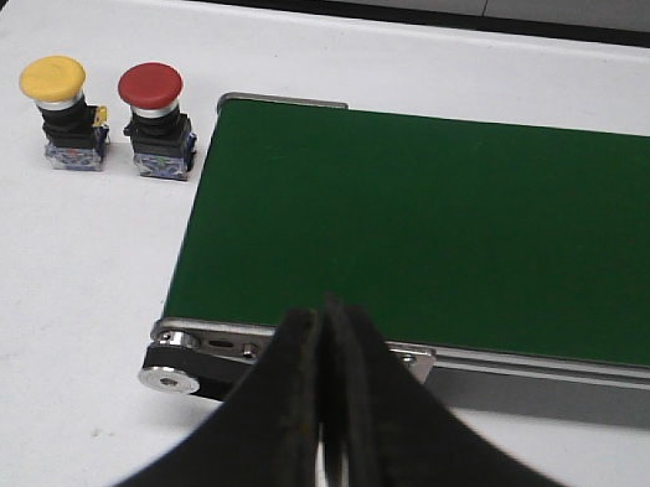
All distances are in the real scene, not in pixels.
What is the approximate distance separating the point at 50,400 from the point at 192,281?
0.11 meters

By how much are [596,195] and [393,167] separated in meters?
0.11

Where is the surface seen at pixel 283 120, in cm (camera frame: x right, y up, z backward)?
(-2.5, 7.4, -36.2)

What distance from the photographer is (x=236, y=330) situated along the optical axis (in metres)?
0.28

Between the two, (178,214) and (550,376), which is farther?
(178,214)

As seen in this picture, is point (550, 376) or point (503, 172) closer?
point (550, 376)

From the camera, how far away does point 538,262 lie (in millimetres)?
312

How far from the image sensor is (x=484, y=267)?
0.31 metres

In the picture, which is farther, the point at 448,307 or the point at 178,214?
the point at 178,214

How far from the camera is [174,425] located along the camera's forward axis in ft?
1.07

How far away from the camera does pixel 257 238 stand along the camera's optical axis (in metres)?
0.31

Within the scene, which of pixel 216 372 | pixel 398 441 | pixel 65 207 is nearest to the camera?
pixel 398 441

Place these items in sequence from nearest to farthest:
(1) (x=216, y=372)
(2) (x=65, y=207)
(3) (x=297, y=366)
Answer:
(3) (x=297, y=366) → (1) (x=216, y=372) → (2) (x=65, y=207)

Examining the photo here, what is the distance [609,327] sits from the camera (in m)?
0.29

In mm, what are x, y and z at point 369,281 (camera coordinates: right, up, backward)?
(22, -19, -301)

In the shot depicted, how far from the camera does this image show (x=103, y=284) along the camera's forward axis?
0.37 metres

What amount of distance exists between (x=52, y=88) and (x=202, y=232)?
139 mm

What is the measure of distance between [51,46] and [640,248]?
454 mm

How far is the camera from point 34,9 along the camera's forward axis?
0.52m

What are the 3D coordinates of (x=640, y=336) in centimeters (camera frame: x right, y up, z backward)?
(14.7, -4.3, -29.0)

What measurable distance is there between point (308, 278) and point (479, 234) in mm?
94

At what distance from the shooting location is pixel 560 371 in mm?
286

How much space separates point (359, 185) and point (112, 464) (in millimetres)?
192
